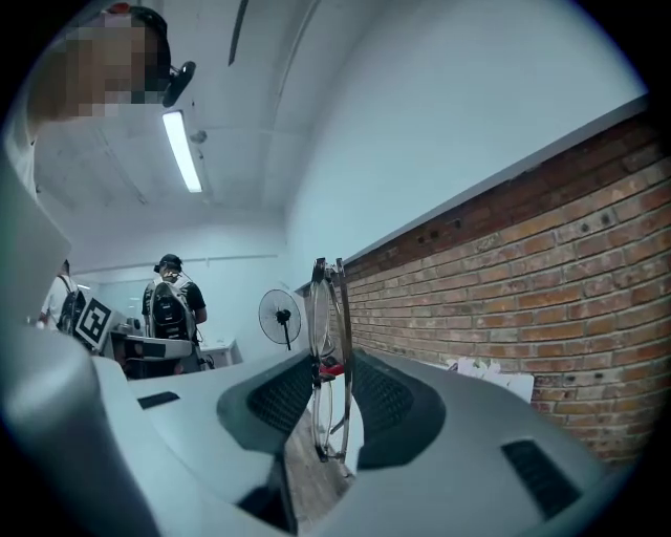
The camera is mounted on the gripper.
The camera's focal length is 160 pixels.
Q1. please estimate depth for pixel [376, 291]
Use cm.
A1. Around 102.1 centimeters

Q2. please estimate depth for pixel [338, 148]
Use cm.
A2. Around 103.3 centimeters

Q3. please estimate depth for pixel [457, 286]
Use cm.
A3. Around 56.1 centimeters

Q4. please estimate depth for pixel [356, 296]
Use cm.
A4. Around 122.6 centimeters

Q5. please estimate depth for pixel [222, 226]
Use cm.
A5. Around 236.6 centimeters

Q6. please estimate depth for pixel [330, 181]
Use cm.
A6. Around 117.5 centimeters

